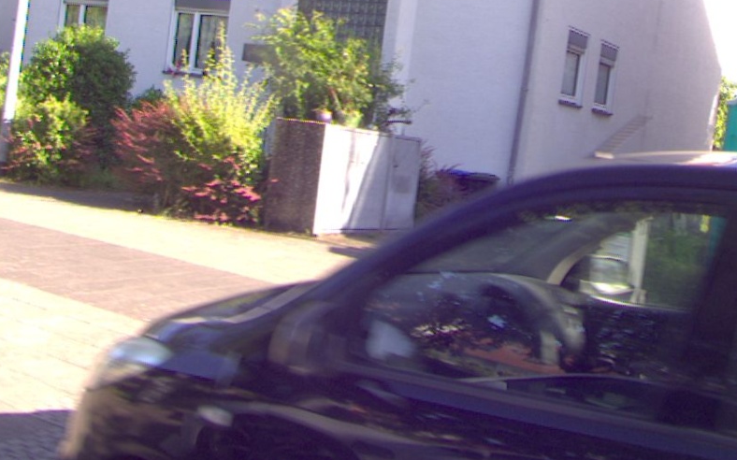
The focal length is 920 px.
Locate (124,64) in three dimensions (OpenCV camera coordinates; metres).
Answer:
(-4.20, -2.82, 16.57)

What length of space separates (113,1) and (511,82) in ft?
33.1

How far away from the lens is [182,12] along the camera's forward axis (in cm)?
1970

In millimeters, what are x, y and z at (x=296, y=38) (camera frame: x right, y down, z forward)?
(-928, -2447, 12258)

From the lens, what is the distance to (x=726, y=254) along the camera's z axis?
1.78 metres

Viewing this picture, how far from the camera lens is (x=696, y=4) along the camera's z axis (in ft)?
68.6

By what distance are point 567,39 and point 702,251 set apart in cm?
1436

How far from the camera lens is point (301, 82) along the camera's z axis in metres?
12.6

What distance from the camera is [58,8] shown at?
21882mm

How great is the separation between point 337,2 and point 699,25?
37.2 feet

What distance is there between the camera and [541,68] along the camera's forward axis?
14.9 m

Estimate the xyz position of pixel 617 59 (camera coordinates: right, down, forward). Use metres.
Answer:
(4.90, -3.22, 17.53)

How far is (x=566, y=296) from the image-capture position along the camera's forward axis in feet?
10.9

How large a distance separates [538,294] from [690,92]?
19995 millimetres

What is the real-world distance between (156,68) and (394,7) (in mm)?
6456

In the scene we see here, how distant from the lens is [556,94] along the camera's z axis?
50.7 feet

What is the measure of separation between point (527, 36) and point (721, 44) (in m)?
10.6

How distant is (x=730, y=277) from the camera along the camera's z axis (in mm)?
1799
